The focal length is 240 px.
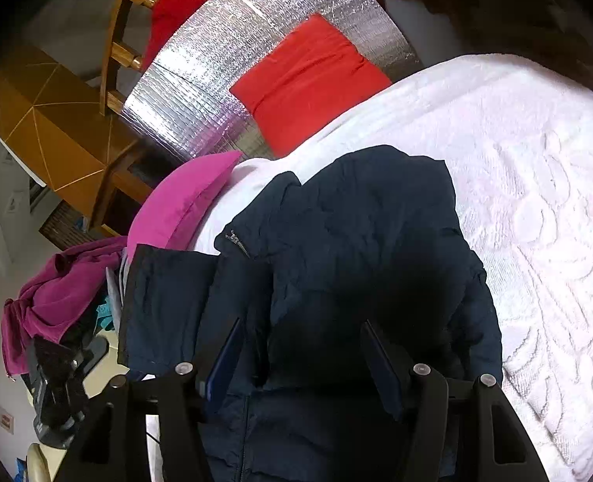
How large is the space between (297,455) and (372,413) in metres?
0.072

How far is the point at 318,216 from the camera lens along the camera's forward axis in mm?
279

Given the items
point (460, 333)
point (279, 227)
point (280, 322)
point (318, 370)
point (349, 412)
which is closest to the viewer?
point (460, 333)

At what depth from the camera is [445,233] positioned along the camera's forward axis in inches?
5.18

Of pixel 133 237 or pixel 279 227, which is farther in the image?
pixel 133 237

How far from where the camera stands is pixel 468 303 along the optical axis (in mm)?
111

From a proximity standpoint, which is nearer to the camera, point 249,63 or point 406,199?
point 406,199

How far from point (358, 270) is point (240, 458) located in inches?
8.98

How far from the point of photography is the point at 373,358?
0.301 ft

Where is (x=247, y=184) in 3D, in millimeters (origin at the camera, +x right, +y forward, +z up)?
(-113, 534, 130)

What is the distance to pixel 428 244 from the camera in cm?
13.8

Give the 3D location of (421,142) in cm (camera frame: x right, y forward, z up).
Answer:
(16.1, 26.4, 13.2)

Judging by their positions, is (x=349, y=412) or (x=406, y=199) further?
(x=406, y=199)

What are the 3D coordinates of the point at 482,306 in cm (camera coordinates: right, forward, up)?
(10.9, 10.5, -3.6)

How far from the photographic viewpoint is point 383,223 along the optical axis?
0.622 feet

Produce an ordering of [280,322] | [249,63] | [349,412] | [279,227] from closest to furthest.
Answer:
[349,412] < [280,322] < [279,227] < [249,63]

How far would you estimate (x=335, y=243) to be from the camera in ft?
0.758

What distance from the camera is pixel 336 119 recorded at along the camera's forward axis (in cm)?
48.9

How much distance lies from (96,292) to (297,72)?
3.059 ft

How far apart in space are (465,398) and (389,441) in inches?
3.14

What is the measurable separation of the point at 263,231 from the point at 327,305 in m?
0.175

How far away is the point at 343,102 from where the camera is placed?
1.730ft

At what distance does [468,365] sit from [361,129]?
40.8 cm
